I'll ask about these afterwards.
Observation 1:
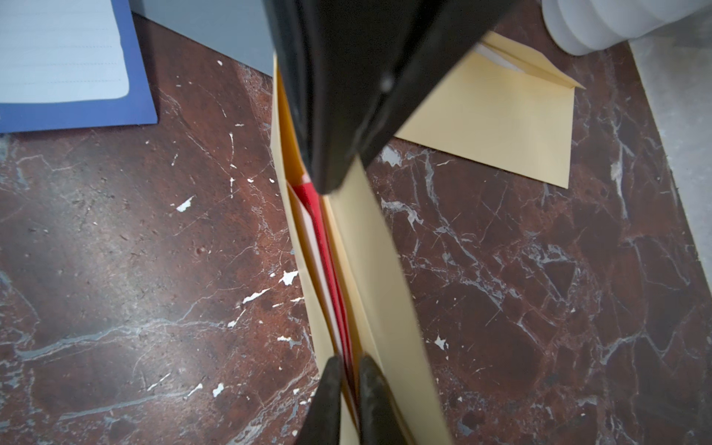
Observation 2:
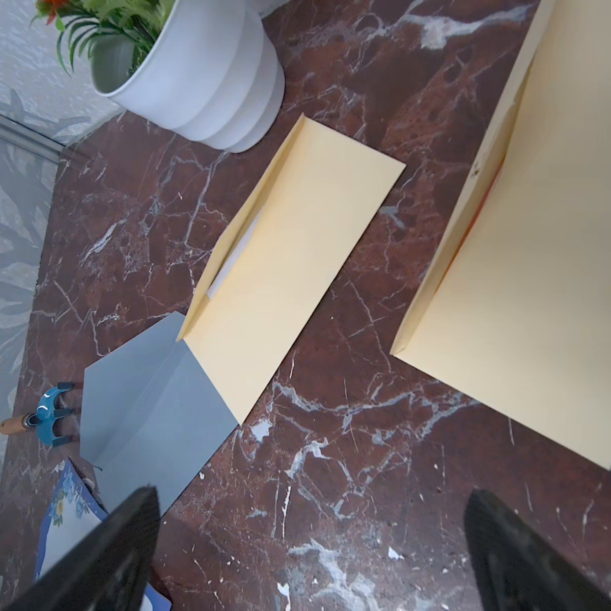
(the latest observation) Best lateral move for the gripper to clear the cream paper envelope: left.
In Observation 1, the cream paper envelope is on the right.
